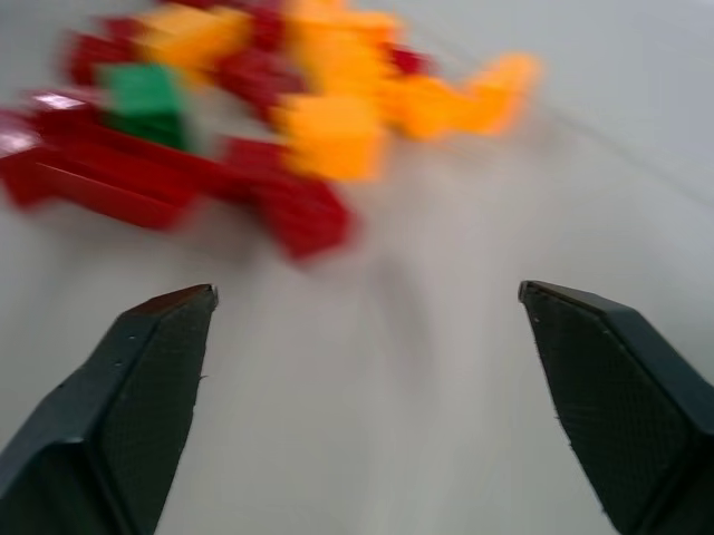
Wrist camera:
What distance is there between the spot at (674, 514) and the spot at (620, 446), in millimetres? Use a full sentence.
The spot at (620, 446) lies at a distance from the spot at (674, 514) of about 10mm.
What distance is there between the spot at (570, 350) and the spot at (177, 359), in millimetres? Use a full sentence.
The spot at (177, 359) lies at a distance from the spot at (570, 350) of about 73mm.
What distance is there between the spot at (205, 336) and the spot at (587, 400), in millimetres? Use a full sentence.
The spot at (587, 400) lies at a distance from the spot at (205, 336) of about 77mm.
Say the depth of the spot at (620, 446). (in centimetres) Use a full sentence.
From the viewpoint of this photo, the spot at (620, 446) is 6.8cm away.
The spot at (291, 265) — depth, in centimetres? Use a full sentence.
The depth of the spot at (291, 265) is 18.0cm.
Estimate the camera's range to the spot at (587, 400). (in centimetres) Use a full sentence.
From where the picture was taken, the spot at (587, 400) is about 7.7cm away.
